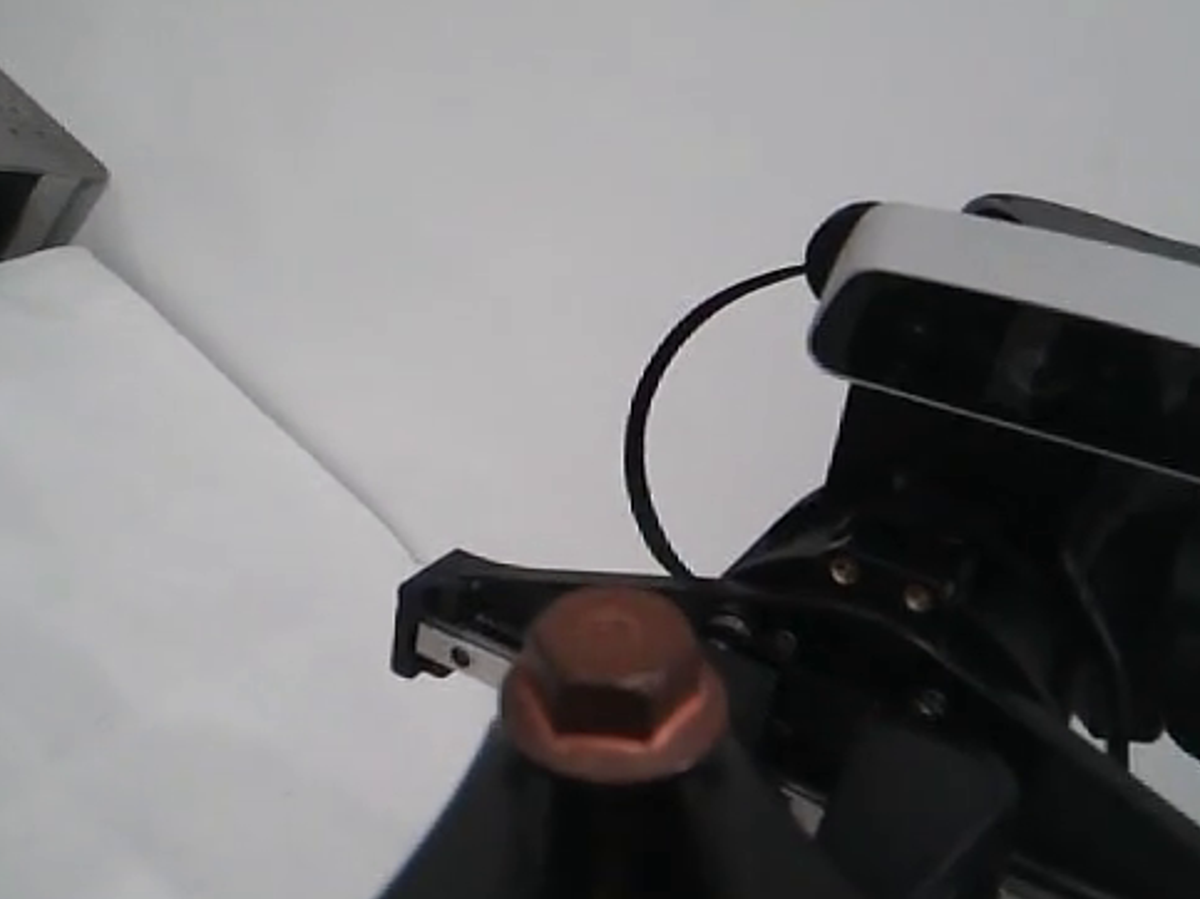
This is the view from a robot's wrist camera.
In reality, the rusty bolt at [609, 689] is 1.8 cm wide.
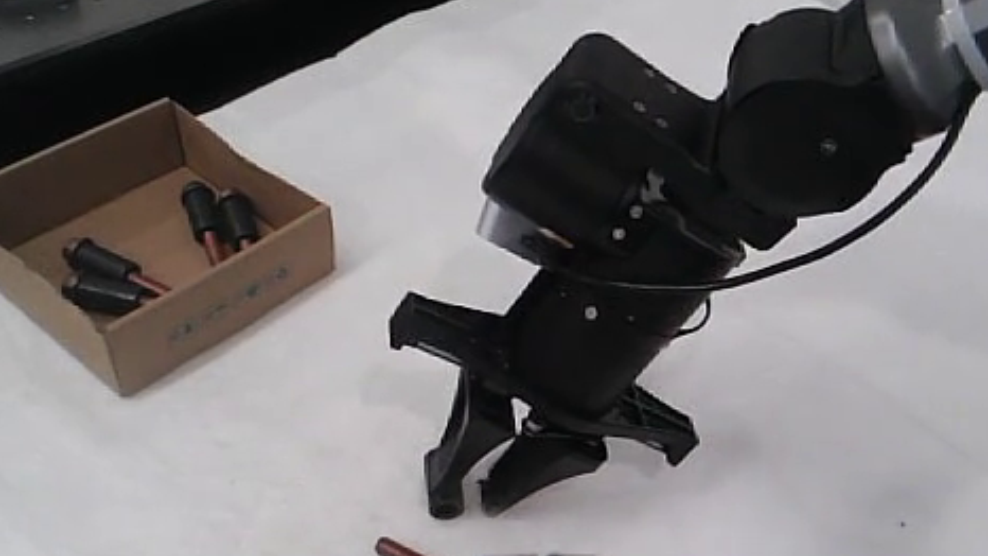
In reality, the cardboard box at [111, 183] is 15.6 cm wide.
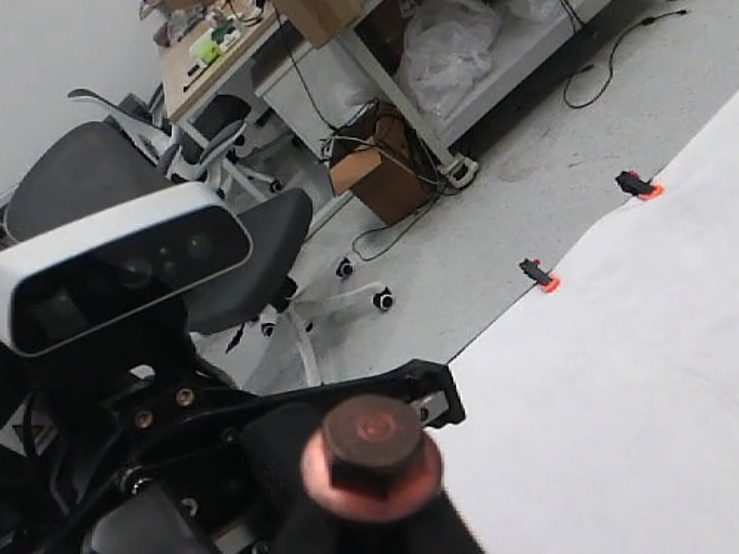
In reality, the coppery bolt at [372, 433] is 1.3 cm wide.
